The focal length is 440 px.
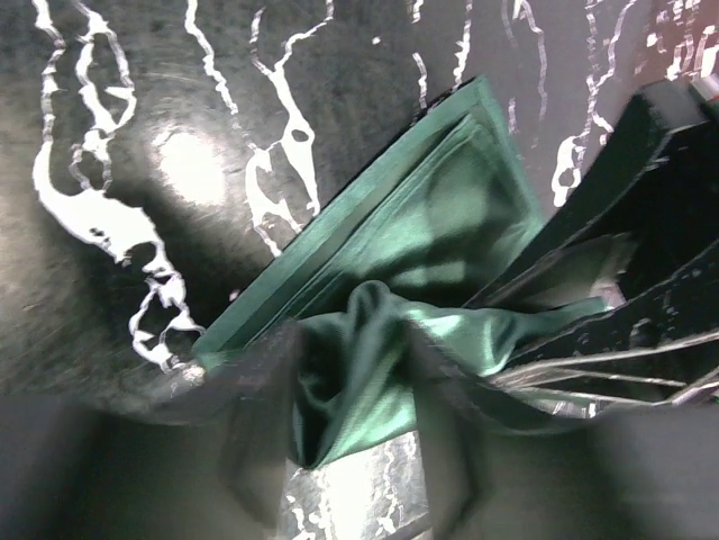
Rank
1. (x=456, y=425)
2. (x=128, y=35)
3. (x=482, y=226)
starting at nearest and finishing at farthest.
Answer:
(x=456, y=425), (x=128, y=35), (x=482, y=226)

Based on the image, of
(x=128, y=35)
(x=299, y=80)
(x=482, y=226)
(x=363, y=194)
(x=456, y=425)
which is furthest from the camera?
(x=482, y=226)

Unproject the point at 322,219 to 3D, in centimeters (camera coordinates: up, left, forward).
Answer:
(1.9, 1.4, 15.8)

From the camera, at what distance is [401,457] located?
0.718 feet

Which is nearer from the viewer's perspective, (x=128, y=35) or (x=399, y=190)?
(x=128, y=35)

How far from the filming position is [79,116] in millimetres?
110

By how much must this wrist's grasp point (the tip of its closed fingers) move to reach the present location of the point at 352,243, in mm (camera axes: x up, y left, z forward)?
(31, 1, 18)

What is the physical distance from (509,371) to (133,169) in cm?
14.4

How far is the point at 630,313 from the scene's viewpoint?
13.5 centimetres

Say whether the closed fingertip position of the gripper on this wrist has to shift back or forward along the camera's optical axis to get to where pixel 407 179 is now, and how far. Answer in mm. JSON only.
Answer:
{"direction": "forward", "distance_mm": 22}

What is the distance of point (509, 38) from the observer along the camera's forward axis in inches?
7.29

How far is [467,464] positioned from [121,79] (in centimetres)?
12.2

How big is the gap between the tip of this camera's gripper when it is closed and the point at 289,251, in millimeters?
36

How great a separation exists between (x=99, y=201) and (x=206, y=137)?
0.113 ft

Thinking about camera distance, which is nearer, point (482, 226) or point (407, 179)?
point (407, 179)

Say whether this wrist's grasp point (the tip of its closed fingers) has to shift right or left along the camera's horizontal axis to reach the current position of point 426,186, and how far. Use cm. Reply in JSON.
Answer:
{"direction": "right", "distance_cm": 2.9}

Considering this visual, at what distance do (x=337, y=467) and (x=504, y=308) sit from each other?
0.101 metres

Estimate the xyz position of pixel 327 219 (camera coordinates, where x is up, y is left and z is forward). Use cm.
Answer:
(2.0, 1.2, 15.9)

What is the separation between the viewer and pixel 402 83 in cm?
16.2

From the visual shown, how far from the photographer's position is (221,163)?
0.133 m

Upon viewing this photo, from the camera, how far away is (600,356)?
142 millimetres

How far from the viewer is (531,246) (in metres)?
0.169

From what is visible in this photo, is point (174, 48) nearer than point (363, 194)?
Yes

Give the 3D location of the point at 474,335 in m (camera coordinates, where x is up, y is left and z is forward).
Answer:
(-0.023, -0.042, 0.161)

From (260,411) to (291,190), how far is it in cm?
8.9

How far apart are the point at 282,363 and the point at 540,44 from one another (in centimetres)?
18.6

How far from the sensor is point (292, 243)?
0.154 metres
